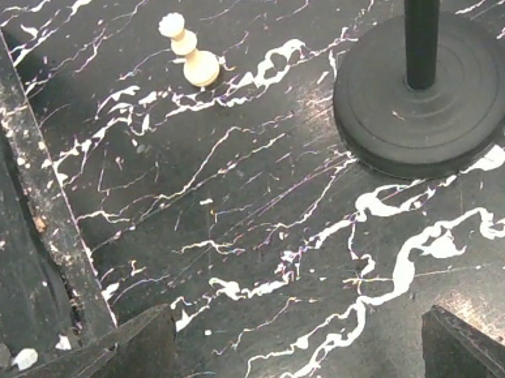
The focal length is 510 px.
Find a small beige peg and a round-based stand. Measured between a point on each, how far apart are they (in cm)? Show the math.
Small beige peg: at (202, 69), depth ~ 35.7 cm
Round-based stand: at (411, 134), depth ~ 30.1 cm
Gap in the image plane ~ 14.6 cm
Depth gap = 35.7 - 30.1 = 5.6 cm
Straight-line distance = sqrt(gap in the image plane**2 + depth gap**2) = sqrt(14.6**2 + 5.6**2) = 15.6 cm
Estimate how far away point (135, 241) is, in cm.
34.4
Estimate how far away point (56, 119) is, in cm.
39.0
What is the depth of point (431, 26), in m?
0.253
